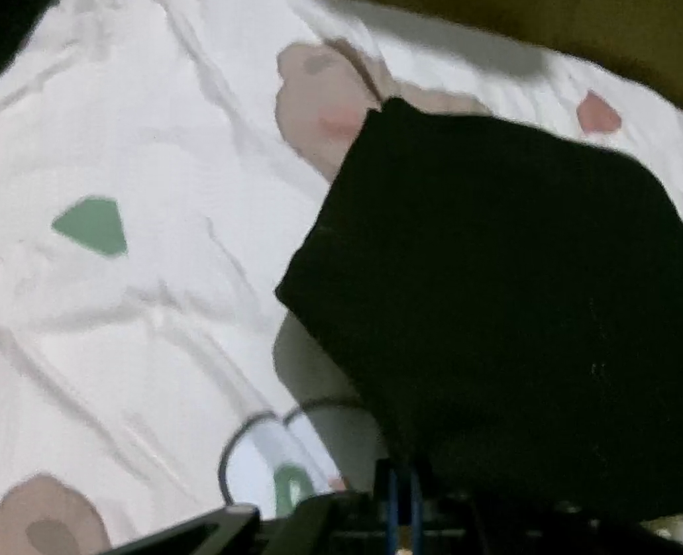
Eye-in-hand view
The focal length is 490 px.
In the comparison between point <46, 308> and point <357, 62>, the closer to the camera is point <46, 308>.
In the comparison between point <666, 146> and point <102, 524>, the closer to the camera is point <102, 524>.
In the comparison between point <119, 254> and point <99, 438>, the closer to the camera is point <99, 438>.
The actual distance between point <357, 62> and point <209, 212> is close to 6.7 inches.
